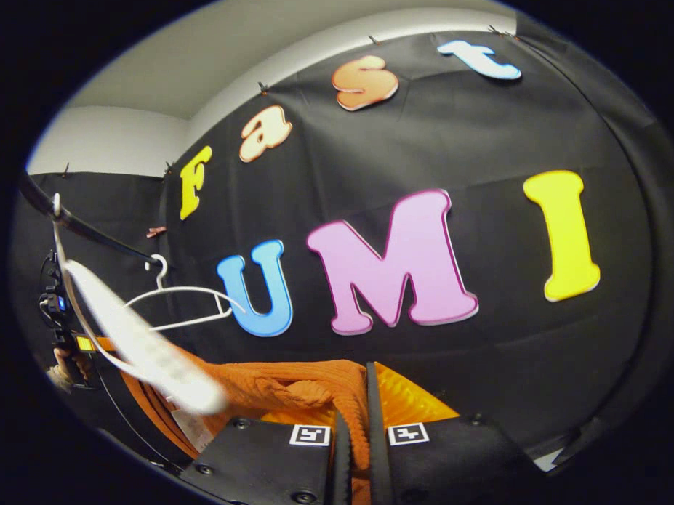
> What's the depth of the surface at (198,219) in this frame? No need to be exact.
The camera is 817 mm from the surface at (198,219).
> How far from the surface at (528,197) is the surface at (380,90)? No need to be exact.
Best guess: 488 mm.
> i need the depth for the surface at (174,240)
No need to be exact.
Its depth is about 920 mm.
> Straight-line distance, the surface at (174,240) to the surface at (428,314)? No need to be exact.
They're about 1113 mm apart.
> What's the distance from my viewpoint to the surface at (469,329)? No need to be exact.
It's 387 mm away.
> Guess how far the surface at (528,197) is from the lens. No need to be exact.
Approximately 322 mm.
